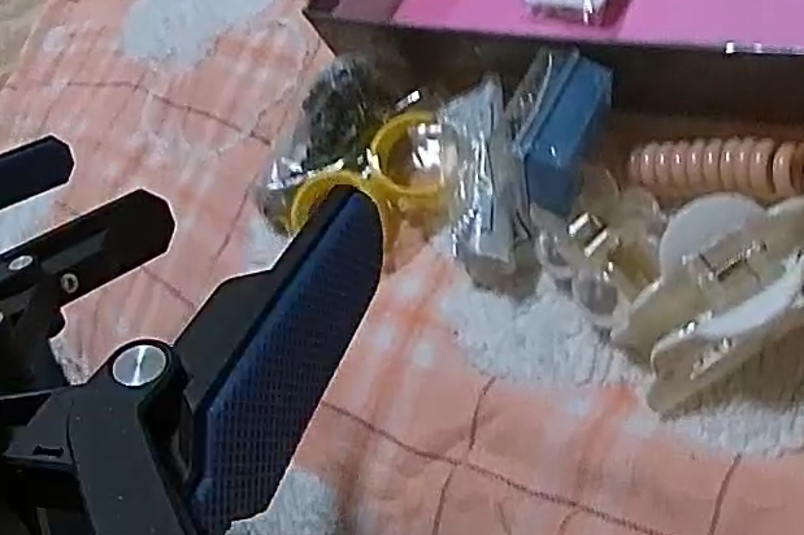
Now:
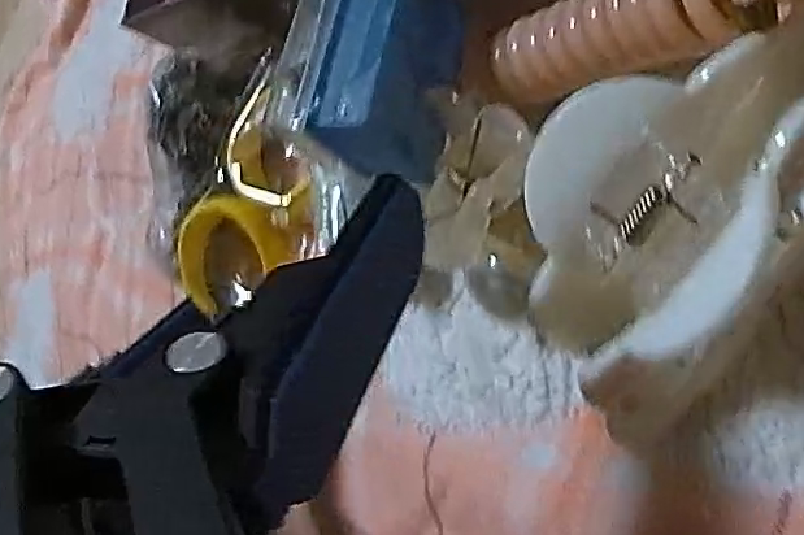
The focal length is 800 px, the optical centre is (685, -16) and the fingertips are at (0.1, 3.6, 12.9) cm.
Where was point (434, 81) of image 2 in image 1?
[589, 160]
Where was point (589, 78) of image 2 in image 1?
[711, 190]
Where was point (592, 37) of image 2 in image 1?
[718, 169]
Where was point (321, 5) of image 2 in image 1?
[543, 86]
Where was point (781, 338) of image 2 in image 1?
[757, 368]
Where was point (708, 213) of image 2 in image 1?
[764, 275]
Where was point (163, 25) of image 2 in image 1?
[341, 30]
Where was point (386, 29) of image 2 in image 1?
[587, 120]
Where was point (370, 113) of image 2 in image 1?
[567, 164]
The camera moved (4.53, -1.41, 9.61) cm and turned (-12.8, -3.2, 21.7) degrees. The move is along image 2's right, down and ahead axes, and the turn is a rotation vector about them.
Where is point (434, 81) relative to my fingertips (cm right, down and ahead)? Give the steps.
Same point in image 1: (589, 160)
Lens distortion: small
Without the rotation = (589, 160) rotated by (12.8, 3.2, -21.7) degrees = (672, -4)
Parallax in x = 672 - 434 = 238 px
Pixels from centre = 672 - 685 = -13 px
Depth = (focal length × move right - pixels from centre × move ahead) / parallax = (800 × 4.53 - (-13) × 9.61) / 238 = (3624 - (-124.93)) / 238 = 3748.93 / 238 = 15.8 cm
Right of the camera ≈ -5.1 cm
Down from the camera ≈ 2.0 cm
From the fingertips = (right, down, depth) - fingertips = (-5.1, 2.0, 15.8) - (0.1, 3.6, 12.9) = (-5.2, -1.6, 2.9) cm
Is that point where the fingertips would close? no
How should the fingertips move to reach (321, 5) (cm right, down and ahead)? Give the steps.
Same point in image 1: (543, 86)
Lens distortion: too large to triangulate
Depth by eye ≈ 14.5 cm
Right of the camera ≈ -7.1 cm
Down from the camera ≈ 0.4 cm
From the fingertips = (right, down, depth) - fingertips = (-7.1, 0.4, 14.5) - (0.1, 3.6, 12.9) = (-7.2, -3.2, 1.6) cm
Is that point where the fingertips would close? no
